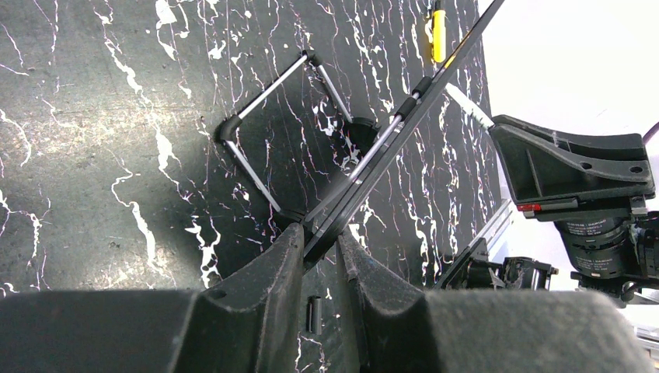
Q1. which one is more distant pixel (53, 224) or pixel (301, 185)
Reply in plain English.
A1. Pixel (301, 185), I'd say.

Q2. How far is pixel (282, 86) from me, looking through this camera, in cm? Reply in plain English.
A2. Close to 34.6 centimetres.

Q3. In this photo, does pixel (486, 202) lie less than 100 centimetres from the point the shot was taken from?
A3. Yes.

Q4. In this picture, how far from the camera is pixel (577, 37), in cm? Reply in plain English.
A4. The depth is 64.4 centimetres.

Q5. Find the distance between pixel (374, 62) and the camera. Measure in cm. Reply in plain English.
A5. 45.4 centimetres or so.

Q6. how far away is pixel (626, 181) from the camera in this shot
Measure in cm. Reply in plain English.
A6. Somewhere near 26.9 centimetres.

